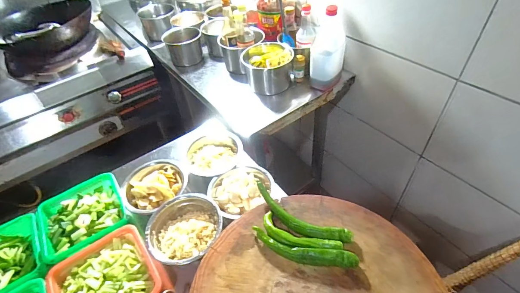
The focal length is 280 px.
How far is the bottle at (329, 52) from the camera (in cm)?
92.4
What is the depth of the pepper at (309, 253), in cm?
49.5
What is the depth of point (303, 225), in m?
0.52
